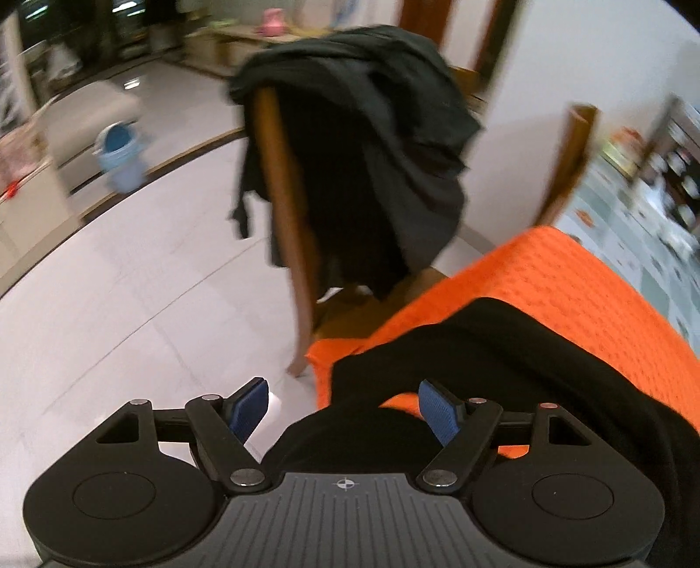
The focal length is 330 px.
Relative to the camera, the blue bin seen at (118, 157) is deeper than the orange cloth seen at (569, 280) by 907 millimetres.
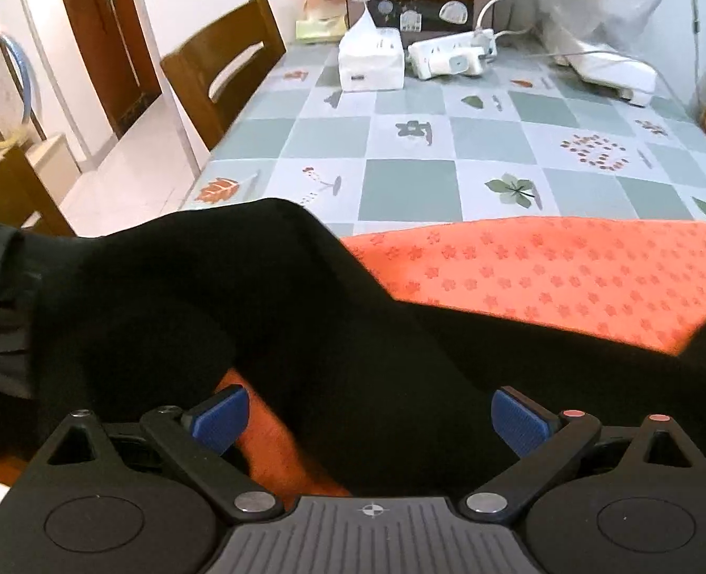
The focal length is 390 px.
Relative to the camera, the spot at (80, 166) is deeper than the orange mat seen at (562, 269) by 1811 millimetres.
